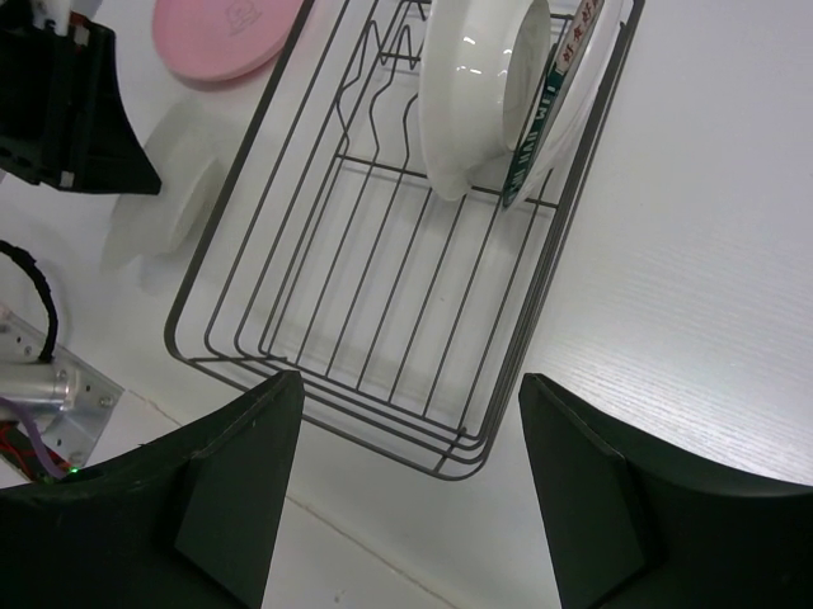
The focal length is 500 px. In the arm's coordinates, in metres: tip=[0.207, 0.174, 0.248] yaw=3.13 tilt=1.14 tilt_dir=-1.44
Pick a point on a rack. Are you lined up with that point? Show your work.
Rack: pixel (305, 331)
Where the gripper would land if it went straight down: (499, 416)
Error right in the image ≈ -0.177 m
Error up in the image ≈ 0.082 m
Image right, in the arm's axes = (cos(yaw), sin(yaw)) = (cos(3.13), sin(3.13)) = (-1.000, 0.012)
Image up, in the arm's axes = (-sin(yaw), cos(yaw)) = (-0.012, -1.000)
Move = error right · image right + error up · image up = -0.177 · (-1.000, 0.012) + 0.082 · (-0.012, -1.000) = (0.176, -0.084) m
New position = tip + move = (0.207, 0.174) + (0.176, -0.084) = (0.383, 0.090) m
Distance to move = √(0.176² + (-0.084)²) = 0.195 m
Lined up (within 0.02 m)? 0.195 ≥ 0.02, so no
